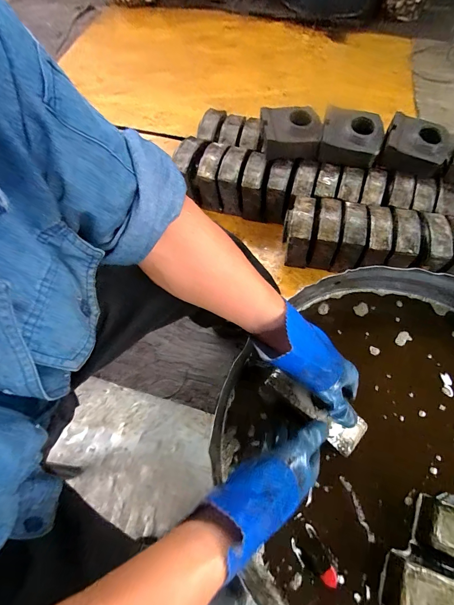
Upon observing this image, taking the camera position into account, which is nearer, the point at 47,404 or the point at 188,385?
the point at 47,404

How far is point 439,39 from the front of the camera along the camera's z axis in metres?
1.470

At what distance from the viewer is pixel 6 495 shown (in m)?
0.256

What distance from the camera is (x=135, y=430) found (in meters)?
0.814

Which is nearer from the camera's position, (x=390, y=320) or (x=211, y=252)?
(x=211, y=252)

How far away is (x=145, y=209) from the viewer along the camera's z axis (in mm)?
290

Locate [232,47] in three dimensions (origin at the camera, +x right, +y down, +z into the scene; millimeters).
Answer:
(50, -1289, 1560)

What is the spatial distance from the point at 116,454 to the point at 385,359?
70.7 cm

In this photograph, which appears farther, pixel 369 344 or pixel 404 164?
pixel 404 164

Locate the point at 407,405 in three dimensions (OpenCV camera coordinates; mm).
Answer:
(320, 182, 478)

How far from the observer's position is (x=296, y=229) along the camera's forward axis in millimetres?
861

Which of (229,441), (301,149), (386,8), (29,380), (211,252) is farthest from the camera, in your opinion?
(386,8)

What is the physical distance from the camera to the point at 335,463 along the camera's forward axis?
456 millimetres

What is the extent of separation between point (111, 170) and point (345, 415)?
0.392m

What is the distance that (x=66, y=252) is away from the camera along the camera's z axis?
0.290 m

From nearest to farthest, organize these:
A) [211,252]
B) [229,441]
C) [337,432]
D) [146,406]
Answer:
[211,252] → [337,432] → [229,441] → [146,406]

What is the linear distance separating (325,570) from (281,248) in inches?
34.83

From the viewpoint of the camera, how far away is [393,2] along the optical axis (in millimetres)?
1601

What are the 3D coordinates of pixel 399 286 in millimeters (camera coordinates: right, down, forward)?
(348, -30, 551)

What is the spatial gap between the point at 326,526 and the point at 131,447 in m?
0.544

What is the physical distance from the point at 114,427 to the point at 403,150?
116.8 centimetres

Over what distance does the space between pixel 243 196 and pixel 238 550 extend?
38.04 inches

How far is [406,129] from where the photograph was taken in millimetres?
868
